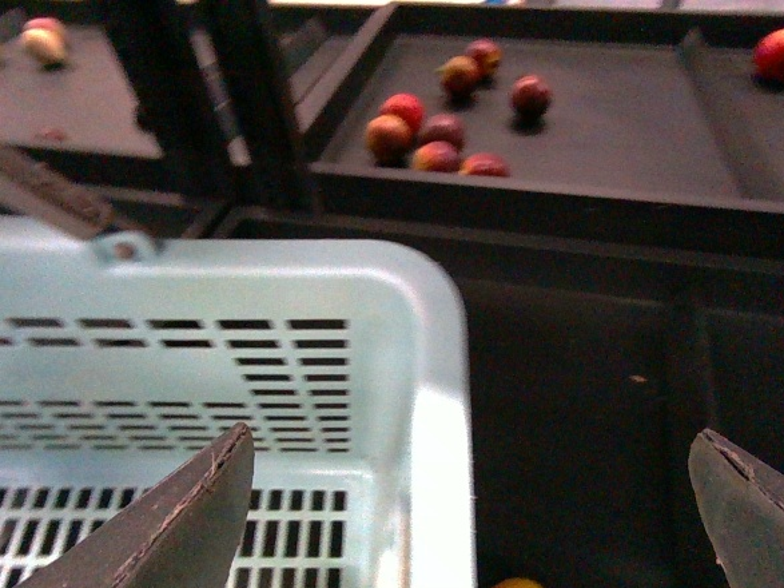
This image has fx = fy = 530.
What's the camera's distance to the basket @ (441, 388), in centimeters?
about 18.1 cm
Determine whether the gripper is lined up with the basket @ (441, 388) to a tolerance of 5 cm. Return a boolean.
true
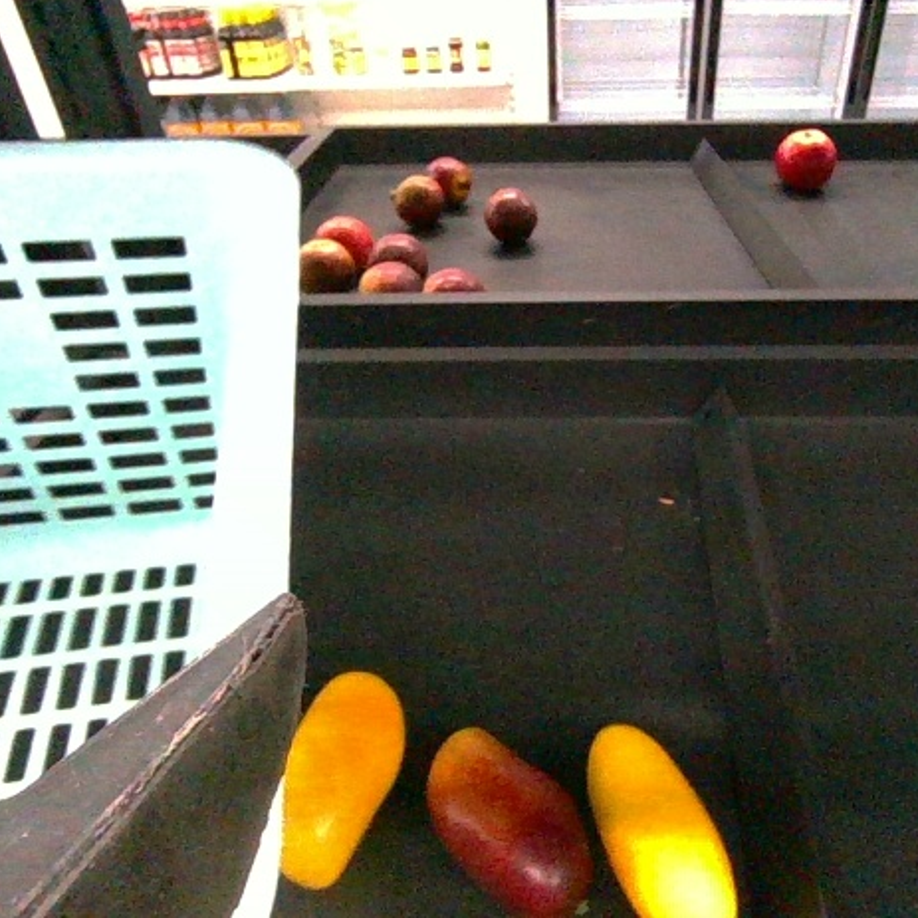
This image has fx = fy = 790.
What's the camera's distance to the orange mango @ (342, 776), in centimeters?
about 43.1 cm
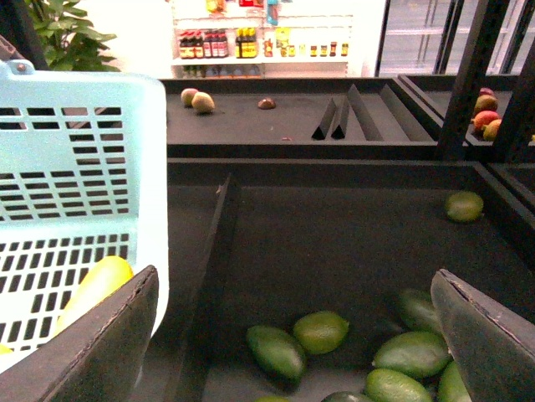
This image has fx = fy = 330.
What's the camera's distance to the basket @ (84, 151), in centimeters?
about 36.0 cm
